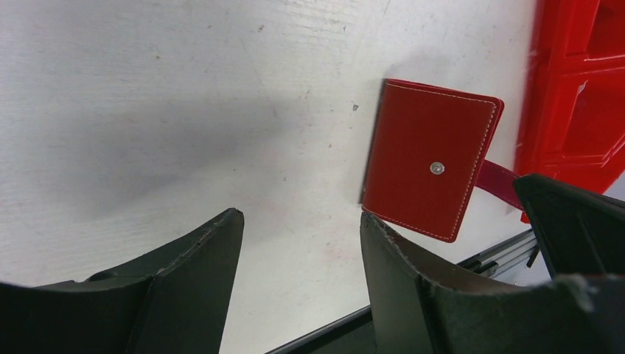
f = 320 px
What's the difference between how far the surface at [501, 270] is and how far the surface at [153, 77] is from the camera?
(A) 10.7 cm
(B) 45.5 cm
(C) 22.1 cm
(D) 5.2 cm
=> (B) 45.5 cm
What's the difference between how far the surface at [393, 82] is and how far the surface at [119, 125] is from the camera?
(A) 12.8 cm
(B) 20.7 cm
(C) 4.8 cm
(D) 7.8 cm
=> (D) 7.8 cm
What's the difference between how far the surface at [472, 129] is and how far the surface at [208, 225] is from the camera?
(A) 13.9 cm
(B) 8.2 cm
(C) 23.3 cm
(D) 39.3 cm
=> (B) 8.2 cm
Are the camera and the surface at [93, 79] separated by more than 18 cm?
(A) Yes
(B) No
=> (B) No
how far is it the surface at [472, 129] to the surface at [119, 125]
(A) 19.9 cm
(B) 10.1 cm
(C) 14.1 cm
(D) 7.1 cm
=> (A) 19.9 cm
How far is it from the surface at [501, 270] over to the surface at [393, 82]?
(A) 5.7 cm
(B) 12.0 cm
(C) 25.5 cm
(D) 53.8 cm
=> (D) 53.8 cm
